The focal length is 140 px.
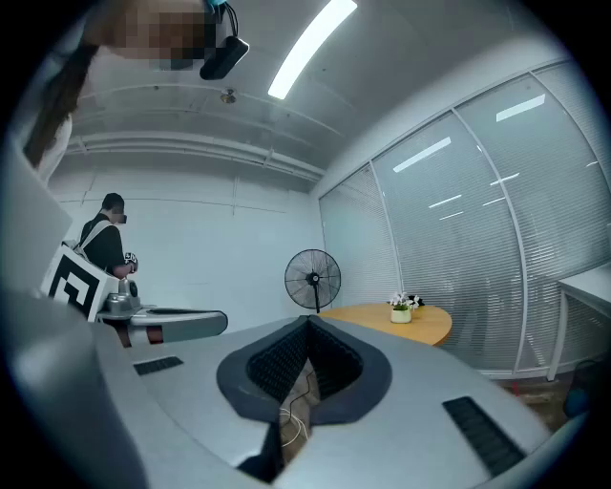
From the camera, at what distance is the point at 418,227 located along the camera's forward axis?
115.4cm

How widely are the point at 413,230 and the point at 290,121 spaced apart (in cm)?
266.2

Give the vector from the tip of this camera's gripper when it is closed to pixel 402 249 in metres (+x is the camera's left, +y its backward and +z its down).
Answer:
(-0.960, -1.178, 0.006)

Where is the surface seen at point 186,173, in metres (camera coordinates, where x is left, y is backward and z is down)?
(1.849, -1.690, -1.083)

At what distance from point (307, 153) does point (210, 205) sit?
2179 millimetres

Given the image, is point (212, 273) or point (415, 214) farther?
point (212, 273)

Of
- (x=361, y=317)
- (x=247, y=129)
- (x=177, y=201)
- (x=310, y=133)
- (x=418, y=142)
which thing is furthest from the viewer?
(x=310, y=133)

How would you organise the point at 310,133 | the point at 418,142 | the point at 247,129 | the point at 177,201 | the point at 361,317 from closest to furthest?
the point at 361,317 < the point at 418,142 < the point at 177,201 < the point at 247,129 < the point at 310,133

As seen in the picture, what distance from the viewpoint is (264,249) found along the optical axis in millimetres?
2057

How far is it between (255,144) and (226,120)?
702mm

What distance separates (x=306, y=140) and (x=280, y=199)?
48.39 inches

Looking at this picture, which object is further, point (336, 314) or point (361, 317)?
point (336, 314)

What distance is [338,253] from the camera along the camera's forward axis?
205.1 cm

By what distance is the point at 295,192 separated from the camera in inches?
102.92

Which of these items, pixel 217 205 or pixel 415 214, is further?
pixel 217 205

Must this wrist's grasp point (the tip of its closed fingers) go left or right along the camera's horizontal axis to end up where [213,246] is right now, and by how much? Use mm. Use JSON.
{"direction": "left", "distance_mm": 1239}

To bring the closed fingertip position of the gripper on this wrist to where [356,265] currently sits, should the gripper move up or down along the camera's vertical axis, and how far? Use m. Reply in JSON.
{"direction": "down", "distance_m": 0.218}

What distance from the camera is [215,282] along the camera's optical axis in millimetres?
1626

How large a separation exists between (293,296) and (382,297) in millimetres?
1095

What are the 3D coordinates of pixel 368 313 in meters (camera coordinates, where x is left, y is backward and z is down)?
(-0.483, -1.026, 0.555)

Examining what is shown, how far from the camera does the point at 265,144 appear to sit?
7.831 ft

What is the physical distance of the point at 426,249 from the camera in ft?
3.568

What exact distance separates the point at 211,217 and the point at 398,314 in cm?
230.7

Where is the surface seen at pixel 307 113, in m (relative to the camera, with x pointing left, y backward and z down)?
(-0.013, -1.941, -2.219)

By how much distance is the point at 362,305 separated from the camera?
1.355 metres

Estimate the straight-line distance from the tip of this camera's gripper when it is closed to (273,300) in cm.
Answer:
203.2

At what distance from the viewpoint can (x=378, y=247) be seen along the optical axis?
1.521 m
